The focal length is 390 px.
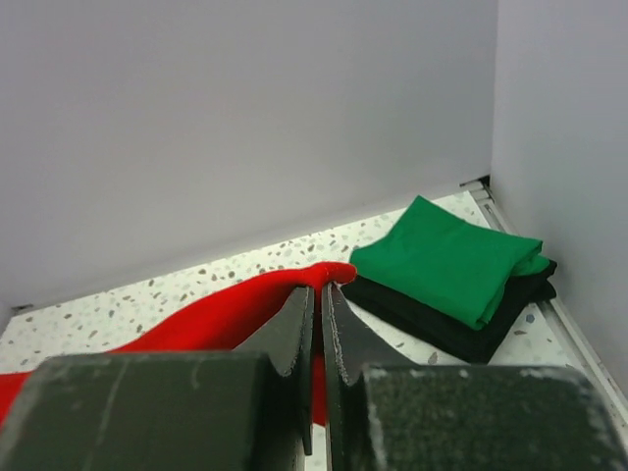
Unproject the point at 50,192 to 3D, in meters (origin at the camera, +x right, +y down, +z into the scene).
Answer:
(-0.517, -0.093, 0.727)

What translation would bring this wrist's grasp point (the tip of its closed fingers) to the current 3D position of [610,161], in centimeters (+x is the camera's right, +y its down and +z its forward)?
(32.6, -10.8, 27.9)

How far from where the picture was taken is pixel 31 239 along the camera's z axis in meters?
0.802

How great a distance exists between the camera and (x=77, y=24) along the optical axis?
21.29 inches

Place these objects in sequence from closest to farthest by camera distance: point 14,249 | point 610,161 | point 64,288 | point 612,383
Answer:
1. point 610,161
2. point 612,383
3. point 14,249
4. point 64,288

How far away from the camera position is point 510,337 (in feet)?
1.855

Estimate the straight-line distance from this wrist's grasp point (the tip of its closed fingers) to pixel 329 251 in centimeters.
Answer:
63.0

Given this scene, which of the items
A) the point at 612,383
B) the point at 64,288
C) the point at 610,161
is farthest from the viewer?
the point at 64,288

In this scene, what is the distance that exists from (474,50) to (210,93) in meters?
0.438

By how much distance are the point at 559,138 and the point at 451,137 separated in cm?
23.9

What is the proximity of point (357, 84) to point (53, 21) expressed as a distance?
453mm

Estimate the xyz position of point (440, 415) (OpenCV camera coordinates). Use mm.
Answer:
(10, 14, 31)

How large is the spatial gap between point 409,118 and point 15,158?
0.704 meters

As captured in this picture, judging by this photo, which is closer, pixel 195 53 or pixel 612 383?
pixel 612 383

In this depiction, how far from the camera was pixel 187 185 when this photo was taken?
2.463 feet

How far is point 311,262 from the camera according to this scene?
774 mm

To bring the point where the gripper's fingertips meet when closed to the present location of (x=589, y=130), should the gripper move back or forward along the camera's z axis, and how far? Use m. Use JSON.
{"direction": "forward", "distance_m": 0.302}

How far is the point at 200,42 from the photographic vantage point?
57.5cm

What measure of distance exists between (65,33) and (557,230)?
30.74 inches

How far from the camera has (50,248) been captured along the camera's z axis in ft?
2.706

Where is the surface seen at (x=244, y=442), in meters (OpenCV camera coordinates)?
(-0.007, 0.017, 0.032)

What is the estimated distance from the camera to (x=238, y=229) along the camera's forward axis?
0.842m

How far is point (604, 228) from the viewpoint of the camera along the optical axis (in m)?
0.467

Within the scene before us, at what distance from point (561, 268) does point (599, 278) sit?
0.304 feet

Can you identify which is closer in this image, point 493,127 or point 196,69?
point 196,69

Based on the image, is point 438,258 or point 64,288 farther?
point 64,288

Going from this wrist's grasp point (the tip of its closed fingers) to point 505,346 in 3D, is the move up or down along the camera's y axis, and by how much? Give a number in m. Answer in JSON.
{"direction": "down", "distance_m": 0.135}
